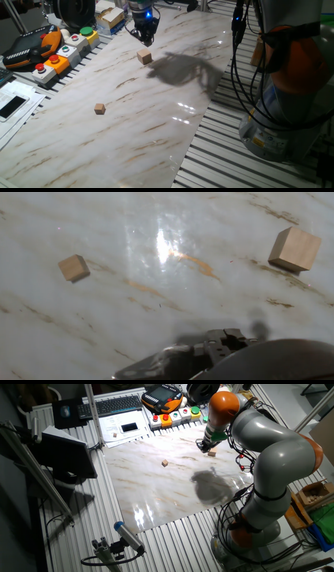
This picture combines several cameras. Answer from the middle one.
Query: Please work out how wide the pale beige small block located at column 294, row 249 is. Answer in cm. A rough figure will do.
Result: 6 centimetres wide.
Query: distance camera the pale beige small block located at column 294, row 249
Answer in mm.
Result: Around 381 millimetres.
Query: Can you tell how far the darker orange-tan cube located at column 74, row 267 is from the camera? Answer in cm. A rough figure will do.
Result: Somewhere near 39 centimetres.
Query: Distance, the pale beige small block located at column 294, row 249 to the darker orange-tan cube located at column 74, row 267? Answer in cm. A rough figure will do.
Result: They're about 33 centimetres apart.
